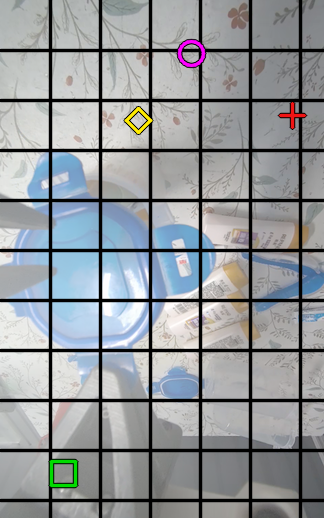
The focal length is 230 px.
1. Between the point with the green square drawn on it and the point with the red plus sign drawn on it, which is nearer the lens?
point with the green square drawn on it
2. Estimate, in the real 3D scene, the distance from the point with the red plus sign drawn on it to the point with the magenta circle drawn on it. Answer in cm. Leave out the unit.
10.6
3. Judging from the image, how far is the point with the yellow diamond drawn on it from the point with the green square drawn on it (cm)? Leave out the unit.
26.4
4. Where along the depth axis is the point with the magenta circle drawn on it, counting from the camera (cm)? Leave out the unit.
18.7
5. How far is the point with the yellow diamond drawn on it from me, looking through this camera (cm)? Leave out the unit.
21.9
